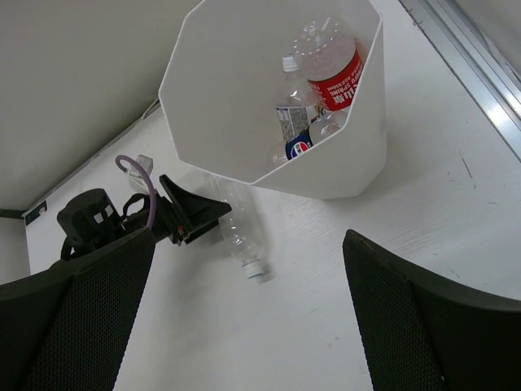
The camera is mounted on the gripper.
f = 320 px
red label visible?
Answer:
yes
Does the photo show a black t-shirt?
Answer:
no
